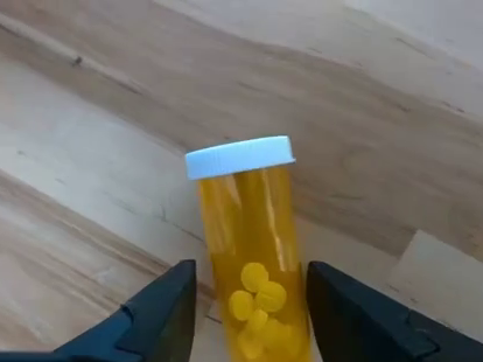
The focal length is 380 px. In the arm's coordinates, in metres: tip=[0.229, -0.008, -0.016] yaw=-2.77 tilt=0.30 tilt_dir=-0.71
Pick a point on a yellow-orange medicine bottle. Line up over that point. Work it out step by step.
Yellow-orange medicine bottle: pixel (238, 169)
Going straight down, the gripper lands at: (259, 279)
Error right in the image ≈ -0.003 m
Error up in the image ≈ 0.031 m
Image right, in the arm's axes = (cos(yaw), sin(yaw)) = (cos(-2.77), sin(-2.77)) = (-0.932, -0.363)
Image up, in the arm's axes = (-sin(yaw), cos(yaw)) = (0.363, -0.932)
Move = error right · image right + error up · image up = -0.003 · (-0.932, -0.363) + 0.031 · (0.363, -0.932) = (0.014, -0.028) m
Goal = tip + move = (0.229, -0.008) + (0.014, -0.028) = (0.243, -0.036) m
Distance to move = √(0.014² + (-0.028)²) = 0.031 m
Lined up before the move (within 0.02 m)? 0.031 ≥ 0.02, so no
